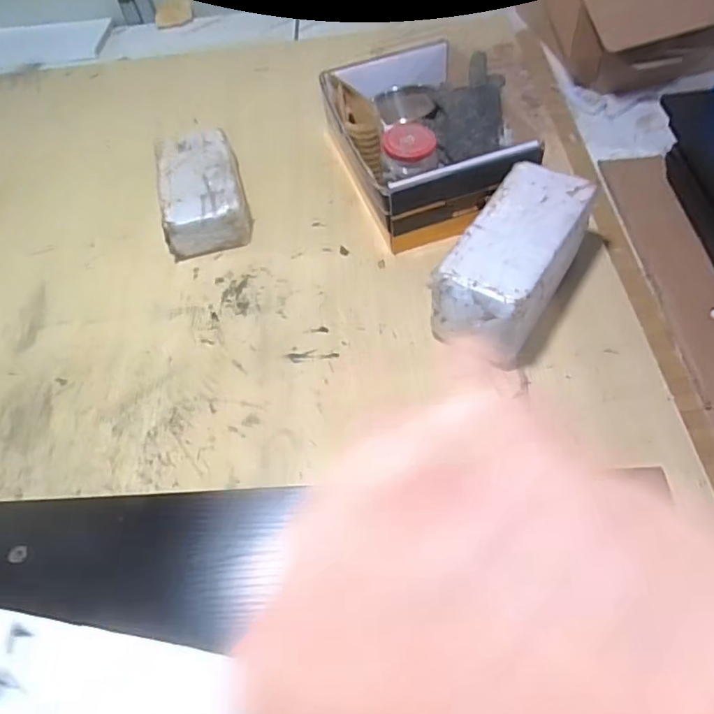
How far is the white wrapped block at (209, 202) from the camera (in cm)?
78.9
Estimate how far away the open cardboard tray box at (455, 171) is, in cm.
77.7
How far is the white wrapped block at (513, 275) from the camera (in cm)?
63.2
